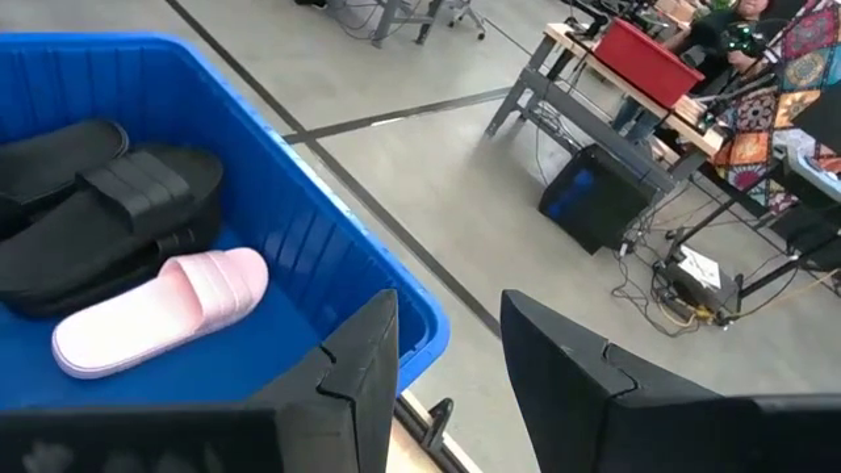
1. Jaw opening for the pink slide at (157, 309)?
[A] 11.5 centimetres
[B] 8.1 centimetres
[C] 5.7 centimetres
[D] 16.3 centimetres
B
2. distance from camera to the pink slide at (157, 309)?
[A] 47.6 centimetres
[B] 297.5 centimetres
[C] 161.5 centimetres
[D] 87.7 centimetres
A
